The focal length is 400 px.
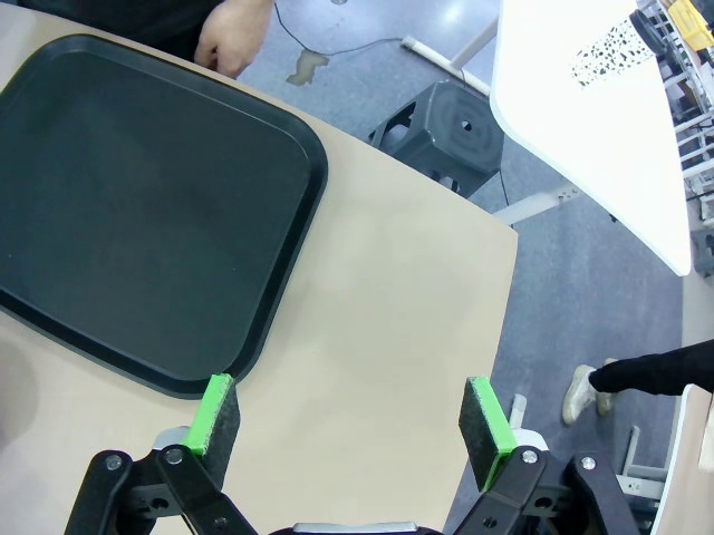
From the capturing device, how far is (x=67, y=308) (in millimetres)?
267

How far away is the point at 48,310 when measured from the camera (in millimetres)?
260

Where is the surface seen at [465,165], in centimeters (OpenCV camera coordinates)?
(29.8, -31.3, 105.8)

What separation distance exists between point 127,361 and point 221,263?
4.44 inches

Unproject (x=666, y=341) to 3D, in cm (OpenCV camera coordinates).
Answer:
(195.9, 40.1, 200.3)

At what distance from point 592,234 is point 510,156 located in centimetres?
62.9

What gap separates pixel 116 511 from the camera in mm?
75

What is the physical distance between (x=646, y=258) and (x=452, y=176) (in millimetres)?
1739

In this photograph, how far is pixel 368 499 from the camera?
0.338 m

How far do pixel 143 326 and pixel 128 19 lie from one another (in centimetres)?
33.5

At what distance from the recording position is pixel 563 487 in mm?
83

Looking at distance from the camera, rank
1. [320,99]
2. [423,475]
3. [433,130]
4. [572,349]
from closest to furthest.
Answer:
[423,475] < [433,130] < [320,99] < [572,349]

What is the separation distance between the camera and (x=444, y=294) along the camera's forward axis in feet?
1.316

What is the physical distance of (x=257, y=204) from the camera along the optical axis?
341mm

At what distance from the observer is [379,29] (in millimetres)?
1513

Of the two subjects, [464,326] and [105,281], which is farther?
[464,326]

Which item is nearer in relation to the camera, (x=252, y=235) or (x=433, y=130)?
(x=252, y=235)

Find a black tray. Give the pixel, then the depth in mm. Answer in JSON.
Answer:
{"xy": [134, 202], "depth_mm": 301}
